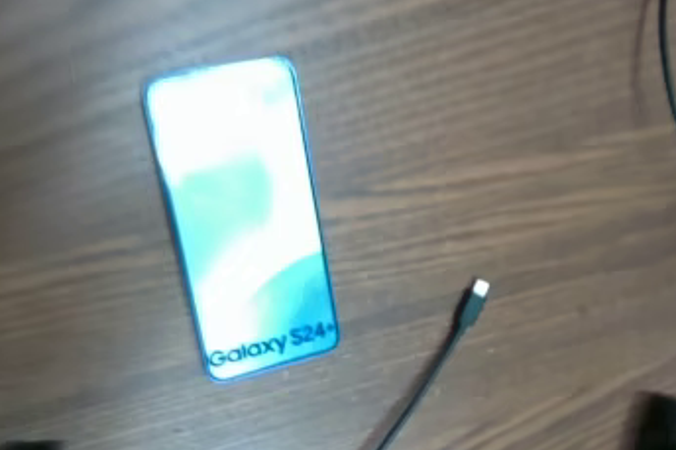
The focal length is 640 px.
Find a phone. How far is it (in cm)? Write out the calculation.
Location: (226, 122)
Edges: (215, 66), (275, 367)
Size in the image = sqrt((275 - 215)**2 + (367 - 66)**2) = 307 px
True size ~ 16.0 cm
Distance = focal length * true size / size in the image = 640 * 16.0 / 307 = 33.4 cm
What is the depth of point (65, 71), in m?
0.300
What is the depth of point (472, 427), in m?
0.407
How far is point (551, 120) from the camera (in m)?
0.387
